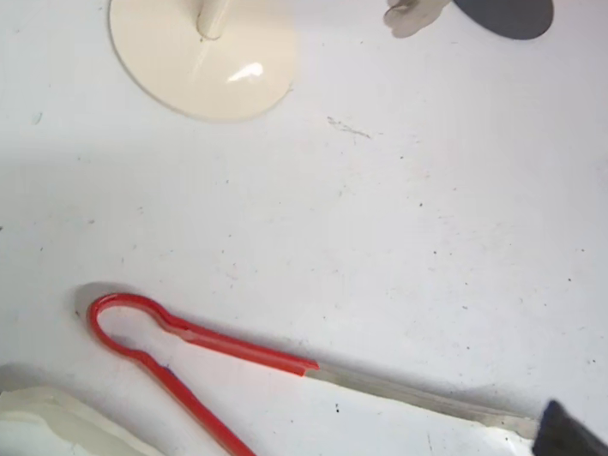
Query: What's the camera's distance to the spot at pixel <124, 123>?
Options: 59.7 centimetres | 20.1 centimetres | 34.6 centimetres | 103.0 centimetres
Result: 34.6 centimetres
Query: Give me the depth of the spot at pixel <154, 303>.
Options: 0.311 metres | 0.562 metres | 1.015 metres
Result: 0.311 metres
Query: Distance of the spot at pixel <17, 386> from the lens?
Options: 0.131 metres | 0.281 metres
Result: 0.281 metres
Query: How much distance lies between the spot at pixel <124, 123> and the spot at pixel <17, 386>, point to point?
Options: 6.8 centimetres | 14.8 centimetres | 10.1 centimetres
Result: 14.8 centimetres
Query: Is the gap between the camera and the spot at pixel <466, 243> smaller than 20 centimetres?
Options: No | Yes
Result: No
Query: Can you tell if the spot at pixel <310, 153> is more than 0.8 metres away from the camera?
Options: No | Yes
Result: No
